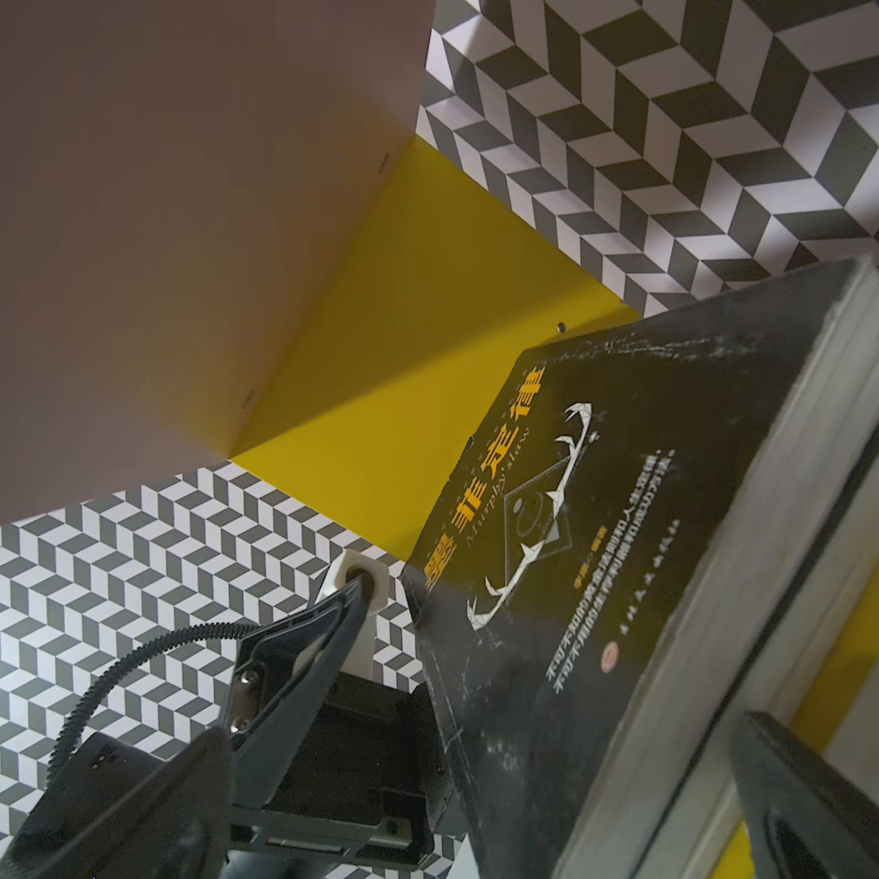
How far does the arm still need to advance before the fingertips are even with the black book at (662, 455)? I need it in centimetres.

3.2 cm

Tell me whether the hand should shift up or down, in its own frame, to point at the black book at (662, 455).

up

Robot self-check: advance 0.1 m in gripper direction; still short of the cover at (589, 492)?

no

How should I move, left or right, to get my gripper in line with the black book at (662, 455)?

right

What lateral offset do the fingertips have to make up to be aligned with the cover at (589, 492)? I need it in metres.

right by 0.042 m

